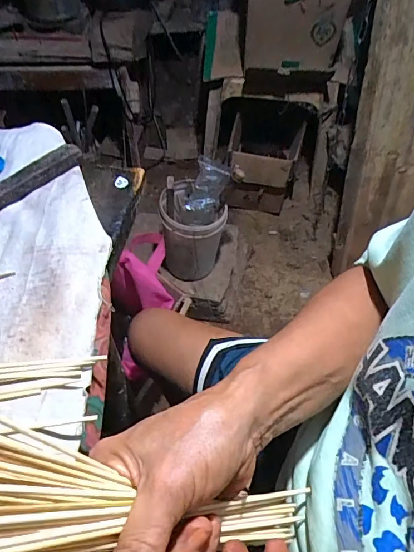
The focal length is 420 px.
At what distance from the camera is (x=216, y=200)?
3.110ft

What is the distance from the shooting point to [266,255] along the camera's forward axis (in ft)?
4.478

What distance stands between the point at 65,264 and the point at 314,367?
0.706 feet

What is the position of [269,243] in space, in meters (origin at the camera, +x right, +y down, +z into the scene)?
(0.210, -0.110, 1.406)

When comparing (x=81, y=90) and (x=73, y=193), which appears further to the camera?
(x=81, y=90)

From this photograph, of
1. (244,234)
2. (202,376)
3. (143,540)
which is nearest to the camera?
(143,540)

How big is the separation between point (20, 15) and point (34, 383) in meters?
1.207

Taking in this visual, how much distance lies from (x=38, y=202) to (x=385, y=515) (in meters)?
0.380

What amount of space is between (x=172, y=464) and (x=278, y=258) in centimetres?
119.7

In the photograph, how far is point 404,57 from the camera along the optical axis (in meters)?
0.870

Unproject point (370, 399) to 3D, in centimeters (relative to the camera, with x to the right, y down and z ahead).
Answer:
(10.6, 8.0, 26.9)

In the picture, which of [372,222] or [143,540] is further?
[372,222]

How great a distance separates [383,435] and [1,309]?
292 millimetres

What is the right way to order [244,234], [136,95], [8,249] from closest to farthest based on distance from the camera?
[8,249], [136,95], [244,234]

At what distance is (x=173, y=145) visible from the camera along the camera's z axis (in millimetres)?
1670

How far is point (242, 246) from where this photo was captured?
4.301 feet

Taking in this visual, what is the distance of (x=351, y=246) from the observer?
3.897ft

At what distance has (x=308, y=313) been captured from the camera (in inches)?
12.58

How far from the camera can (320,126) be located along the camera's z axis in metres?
1.343

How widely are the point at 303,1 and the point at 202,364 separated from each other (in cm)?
100.4

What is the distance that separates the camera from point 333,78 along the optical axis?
124.7 cm

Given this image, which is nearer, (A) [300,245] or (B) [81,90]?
(B) [81,90]

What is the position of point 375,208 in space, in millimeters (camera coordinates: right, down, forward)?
(449, -178, 1107)
